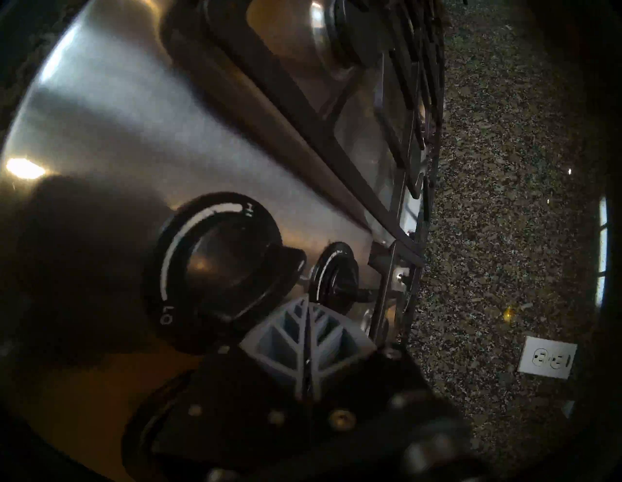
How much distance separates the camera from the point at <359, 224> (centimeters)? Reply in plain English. The distance between the lens and the point at <359, 224> is 21.3 centimeters.
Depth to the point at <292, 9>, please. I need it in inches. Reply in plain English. In this image, the depth of the point at <292, 9> is roughly 5.3 inches.
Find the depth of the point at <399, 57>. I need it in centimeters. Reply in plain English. The z-distance from the camera to the point at <399, 57> is 20.5 centimeters.
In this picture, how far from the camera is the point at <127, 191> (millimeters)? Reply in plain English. The point at <127, 191> has a depth from the camera of 66 millimeters.
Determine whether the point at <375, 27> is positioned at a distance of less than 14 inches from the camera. Yes
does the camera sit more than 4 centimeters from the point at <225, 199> Yes
